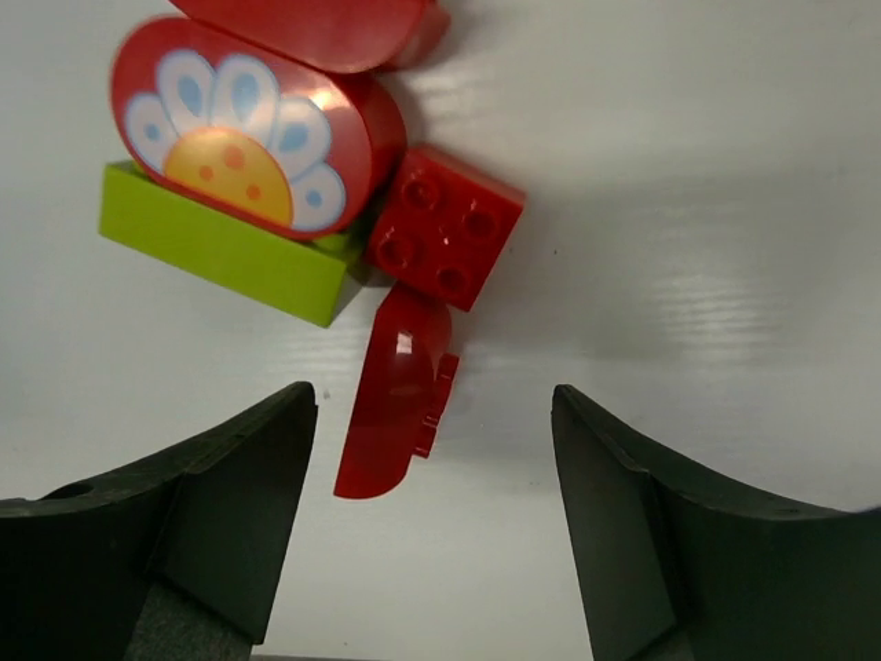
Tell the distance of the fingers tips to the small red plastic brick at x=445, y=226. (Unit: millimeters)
47 mm
